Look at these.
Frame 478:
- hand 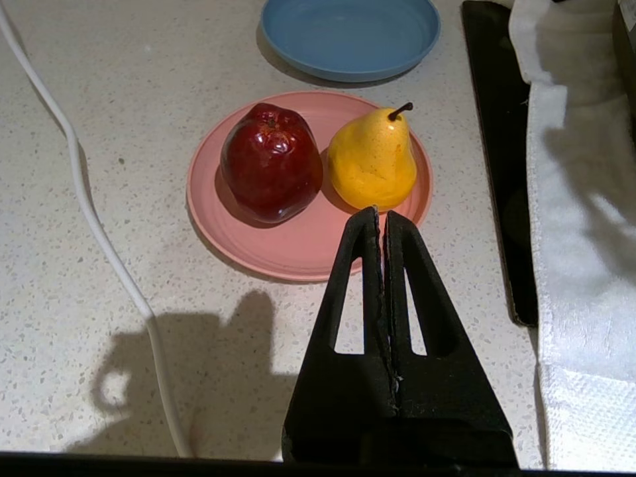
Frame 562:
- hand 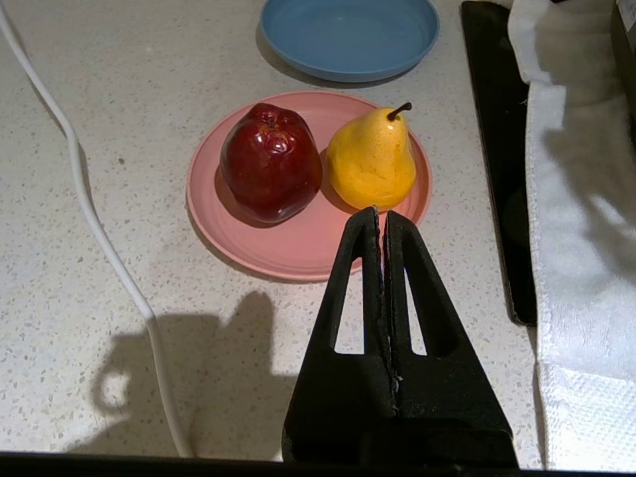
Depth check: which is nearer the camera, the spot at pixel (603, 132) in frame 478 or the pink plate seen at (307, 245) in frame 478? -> pink plate seen at (307, 245) in frame 478
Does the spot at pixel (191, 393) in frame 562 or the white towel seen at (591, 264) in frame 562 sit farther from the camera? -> white towel seen at (591, 264) in frame 562
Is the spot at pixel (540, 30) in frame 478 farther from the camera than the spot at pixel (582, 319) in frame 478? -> yes
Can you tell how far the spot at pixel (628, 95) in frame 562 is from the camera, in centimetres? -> 36.8
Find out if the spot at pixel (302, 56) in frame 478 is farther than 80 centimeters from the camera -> no
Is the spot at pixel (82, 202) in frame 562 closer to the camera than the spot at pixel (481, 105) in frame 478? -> yes
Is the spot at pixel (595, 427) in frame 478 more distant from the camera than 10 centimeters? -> yes
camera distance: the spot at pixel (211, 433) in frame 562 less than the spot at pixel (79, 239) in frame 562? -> yes
